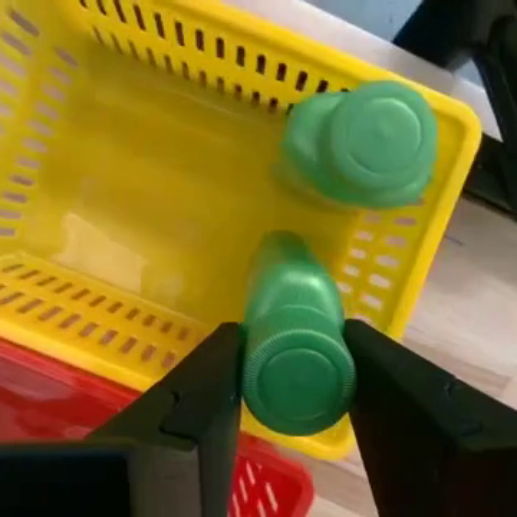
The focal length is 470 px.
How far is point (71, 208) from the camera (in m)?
0.19
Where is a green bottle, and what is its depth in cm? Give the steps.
Position in the image: (299, 368)
Opposite edges: (247, 333), (341, 333)
Apparent size = 341 - 247 = 94 px
Real size ≈ 1.8 cm
Depth = focal length × real size / apparent size = 470 × 1.8 / 94 = 9.0 cm
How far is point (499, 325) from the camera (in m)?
0.20
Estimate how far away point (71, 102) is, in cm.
18.4
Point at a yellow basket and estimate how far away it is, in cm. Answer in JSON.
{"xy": [92, 200], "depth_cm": 19.0}
